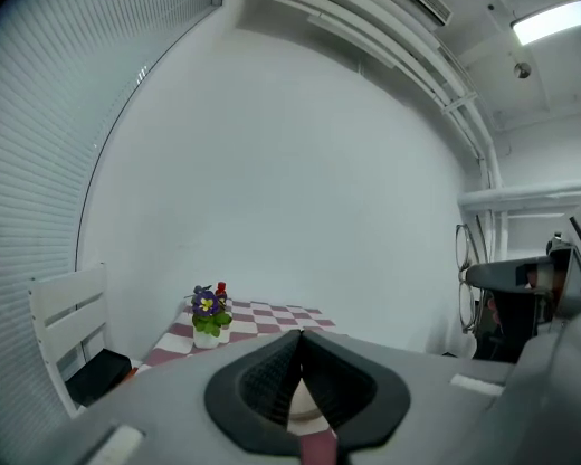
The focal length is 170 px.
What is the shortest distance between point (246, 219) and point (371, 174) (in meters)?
0.84

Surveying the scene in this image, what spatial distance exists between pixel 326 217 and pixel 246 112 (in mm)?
729

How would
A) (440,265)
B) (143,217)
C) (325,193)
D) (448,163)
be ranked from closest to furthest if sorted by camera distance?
(143,217) < (325,193) < (440,265) < (448,163)

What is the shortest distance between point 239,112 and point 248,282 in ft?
2.93

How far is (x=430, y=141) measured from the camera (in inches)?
52.35

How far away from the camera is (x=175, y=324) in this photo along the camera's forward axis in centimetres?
39.5

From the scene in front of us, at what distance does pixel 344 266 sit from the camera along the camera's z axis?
0.93 m

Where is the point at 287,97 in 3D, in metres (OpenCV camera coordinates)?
(-0.026, -0.822, 0.898)

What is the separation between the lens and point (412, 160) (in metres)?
1.19

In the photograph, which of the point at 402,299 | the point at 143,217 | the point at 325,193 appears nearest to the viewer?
the point at 143,217

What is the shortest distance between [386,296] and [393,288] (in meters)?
0.09

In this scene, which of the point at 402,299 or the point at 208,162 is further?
the point at 402,299

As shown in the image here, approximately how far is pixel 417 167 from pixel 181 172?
168.7 cm

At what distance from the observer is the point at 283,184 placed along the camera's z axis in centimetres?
85.5

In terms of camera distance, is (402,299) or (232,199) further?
(402,299)

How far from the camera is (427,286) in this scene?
45.91 inches

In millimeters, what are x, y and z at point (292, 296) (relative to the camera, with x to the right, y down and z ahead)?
(7, 330, 827)

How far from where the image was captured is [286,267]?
83.0 centimetres

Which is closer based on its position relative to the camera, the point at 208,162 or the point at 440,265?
the point at 208,162

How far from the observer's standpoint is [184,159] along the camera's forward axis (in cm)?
72.5

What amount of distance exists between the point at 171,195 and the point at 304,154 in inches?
27.62

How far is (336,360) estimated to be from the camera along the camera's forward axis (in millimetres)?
66

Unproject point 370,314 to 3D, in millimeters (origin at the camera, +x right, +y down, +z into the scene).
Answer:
(527, 537, 962)
